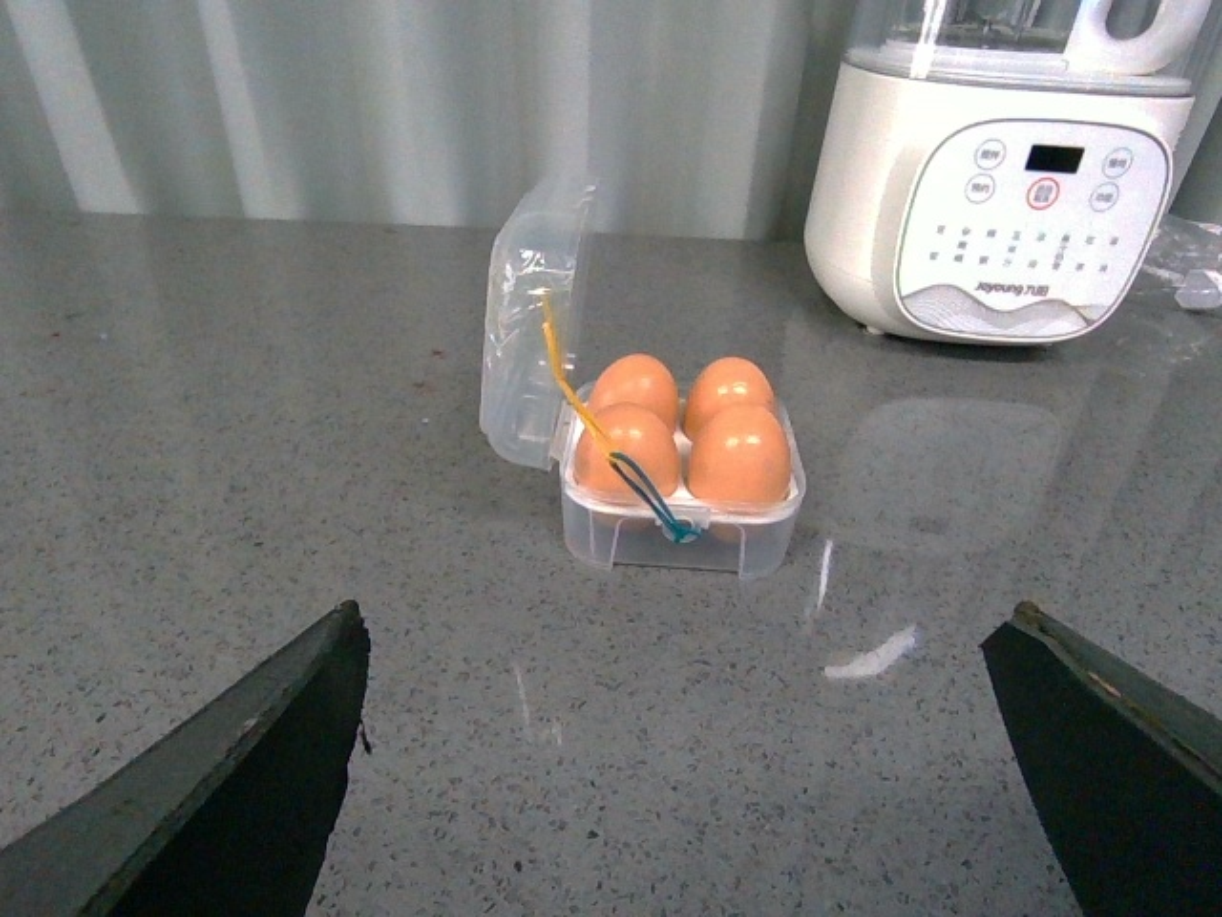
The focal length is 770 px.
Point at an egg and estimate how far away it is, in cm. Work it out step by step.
Pixel: (739, 449)
Endpoints: (690, 455), (789, 455)
Size in pixels = 789 − 690 = 99 px
Actual size ≈ 3.8 cm
Distance = focal length × actual size ÷ size in pixels = 770 × 3.8 ÷ 99 = 29.6 cm
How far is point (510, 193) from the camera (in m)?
0.716
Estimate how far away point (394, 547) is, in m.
0.316
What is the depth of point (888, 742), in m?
0.245
